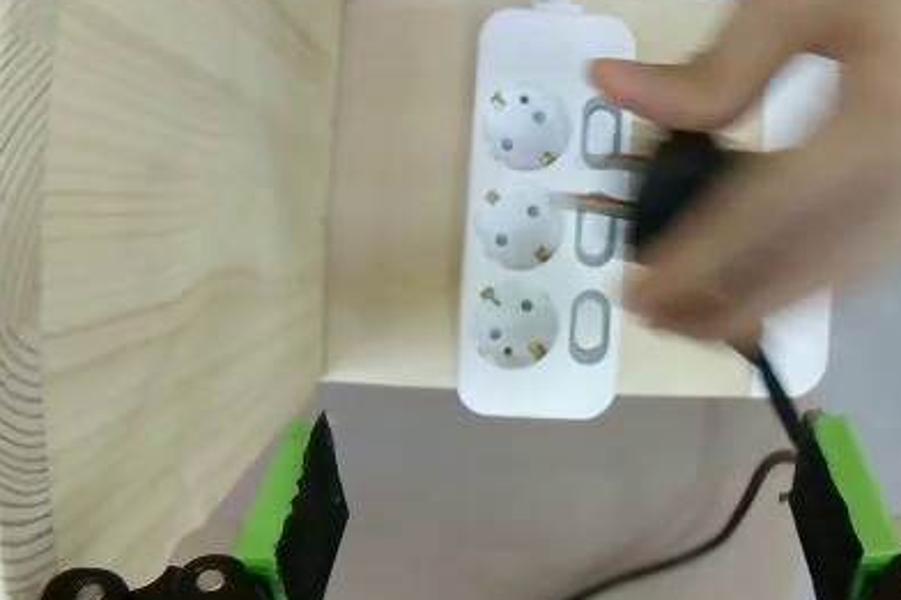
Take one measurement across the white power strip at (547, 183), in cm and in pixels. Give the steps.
True size ≈ 17.4 cm
Endpoints: (534, 415), (558, 11)
Apparent size = sqrt((558 - 534)^2 + (415 - 11)^2) = 405 px
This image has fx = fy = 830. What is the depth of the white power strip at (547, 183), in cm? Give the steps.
Depth = focal length * true size / apparent size = 830 * 17.4 / 405 = 35.7 cm
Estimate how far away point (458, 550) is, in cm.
43.6
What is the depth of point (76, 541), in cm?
11.9
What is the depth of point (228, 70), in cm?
20.8
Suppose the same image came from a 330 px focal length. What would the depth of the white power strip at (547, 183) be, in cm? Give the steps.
Depth = focal length * true size / apparent size = 330 * 17.4 / 405 = 14.2 cm
